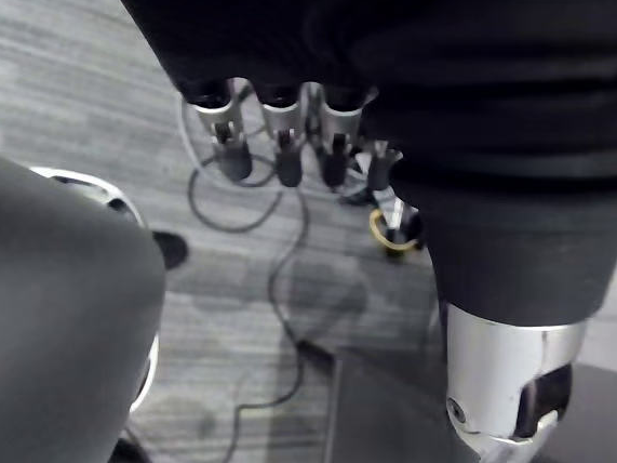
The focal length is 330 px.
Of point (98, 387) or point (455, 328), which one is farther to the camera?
point (98, 387)

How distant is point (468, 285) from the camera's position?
0.071 meters

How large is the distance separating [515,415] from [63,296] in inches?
5.81

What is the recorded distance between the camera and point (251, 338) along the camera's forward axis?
0.657 m

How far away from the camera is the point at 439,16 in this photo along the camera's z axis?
4.2cm

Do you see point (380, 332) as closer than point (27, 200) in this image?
No

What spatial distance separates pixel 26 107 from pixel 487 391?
0.736 metres

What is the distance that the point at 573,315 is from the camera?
0.064m

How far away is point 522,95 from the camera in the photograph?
0.142 feet

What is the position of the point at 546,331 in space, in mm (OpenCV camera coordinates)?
(50, 21, 67)

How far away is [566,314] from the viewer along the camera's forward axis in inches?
2.51

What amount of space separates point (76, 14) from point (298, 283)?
0.629 metres

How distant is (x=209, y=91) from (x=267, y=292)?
60.2 cm

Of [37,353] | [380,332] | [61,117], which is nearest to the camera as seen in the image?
[37,353]

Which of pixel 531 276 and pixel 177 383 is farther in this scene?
pixel 177 383

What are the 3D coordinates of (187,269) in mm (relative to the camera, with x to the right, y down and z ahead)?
(-230, 74, 625)

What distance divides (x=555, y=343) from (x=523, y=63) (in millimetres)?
59

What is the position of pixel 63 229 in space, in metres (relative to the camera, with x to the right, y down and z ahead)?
(-0.093, 0.000, 0.127)

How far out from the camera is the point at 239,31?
0.066 metres

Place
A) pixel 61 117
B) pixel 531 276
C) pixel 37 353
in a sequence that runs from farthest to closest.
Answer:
pixel 61 117 → pixel 37 353 → pixel 531 276

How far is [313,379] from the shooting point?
0.698 meters

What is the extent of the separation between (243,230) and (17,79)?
1.428 ft

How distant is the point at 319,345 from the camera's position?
707mm
